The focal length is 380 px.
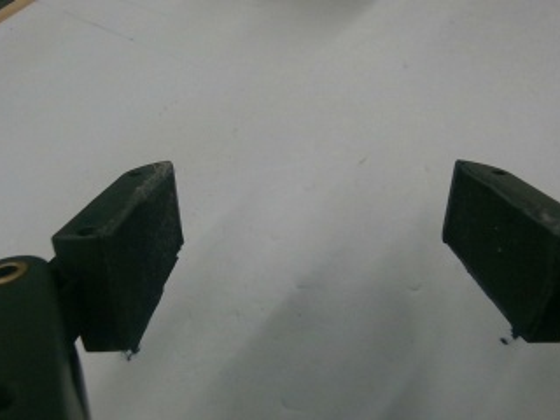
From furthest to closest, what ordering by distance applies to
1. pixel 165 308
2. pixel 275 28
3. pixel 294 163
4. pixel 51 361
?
pixel 275 28
pixel 294 163
pixel 165 308
pixel 51 361

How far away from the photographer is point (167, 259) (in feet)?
0.329

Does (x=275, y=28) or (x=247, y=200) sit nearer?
(x=247, y=200)

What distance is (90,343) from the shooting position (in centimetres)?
7.9

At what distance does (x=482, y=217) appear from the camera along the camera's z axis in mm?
90

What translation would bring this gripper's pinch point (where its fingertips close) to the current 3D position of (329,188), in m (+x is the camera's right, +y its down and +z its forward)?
(0.011, -0.004, 0.040)

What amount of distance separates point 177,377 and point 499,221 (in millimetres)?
104

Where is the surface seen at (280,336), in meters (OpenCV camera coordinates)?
(0.000, 0.040, 0.121)

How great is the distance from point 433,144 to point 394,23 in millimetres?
87

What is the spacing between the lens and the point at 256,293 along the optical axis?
0.131 metres

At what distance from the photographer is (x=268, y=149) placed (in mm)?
167

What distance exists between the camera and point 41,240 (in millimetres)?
170

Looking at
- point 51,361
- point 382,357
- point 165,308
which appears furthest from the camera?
point 165,308

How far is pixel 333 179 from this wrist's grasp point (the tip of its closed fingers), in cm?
4.5

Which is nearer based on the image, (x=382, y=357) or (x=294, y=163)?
(x=382, y=357)

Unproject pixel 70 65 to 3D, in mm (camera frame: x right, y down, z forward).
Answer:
(-137, -95, 254)

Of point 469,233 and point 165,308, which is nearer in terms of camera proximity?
point 469,233

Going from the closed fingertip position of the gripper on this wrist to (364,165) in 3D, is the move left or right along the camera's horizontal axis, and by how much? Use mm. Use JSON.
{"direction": "right", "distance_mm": 25}

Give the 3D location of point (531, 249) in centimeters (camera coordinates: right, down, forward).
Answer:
(5.2, 0.8, 7.6)

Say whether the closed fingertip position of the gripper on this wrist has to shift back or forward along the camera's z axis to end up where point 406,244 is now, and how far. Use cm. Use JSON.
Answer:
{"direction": "forward", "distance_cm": 2.0}

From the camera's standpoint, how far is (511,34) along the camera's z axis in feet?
0.558

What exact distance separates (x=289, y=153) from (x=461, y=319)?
3.63 inches

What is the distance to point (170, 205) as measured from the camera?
0.103 metres

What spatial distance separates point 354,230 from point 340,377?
50 mm

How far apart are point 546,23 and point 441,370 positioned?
0.540ft

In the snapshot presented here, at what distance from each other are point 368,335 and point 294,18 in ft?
0.606

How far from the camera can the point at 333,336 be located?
11.7 centimetres
